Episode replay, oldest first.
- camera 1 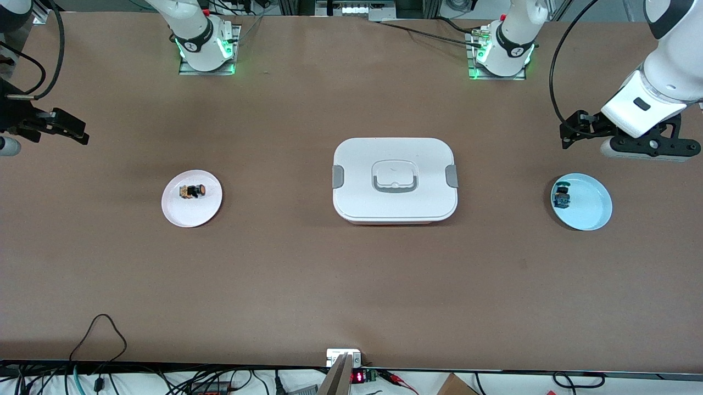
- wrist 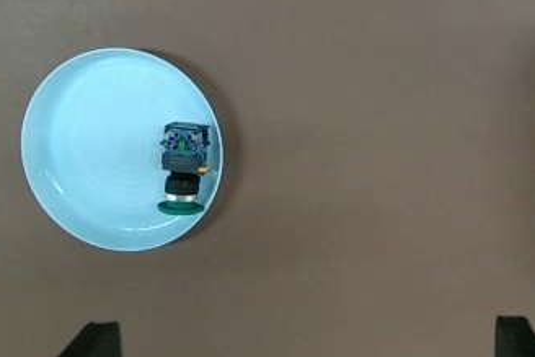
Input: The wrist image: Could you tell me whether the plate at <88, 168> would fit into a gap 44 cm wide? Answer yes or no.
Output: yes
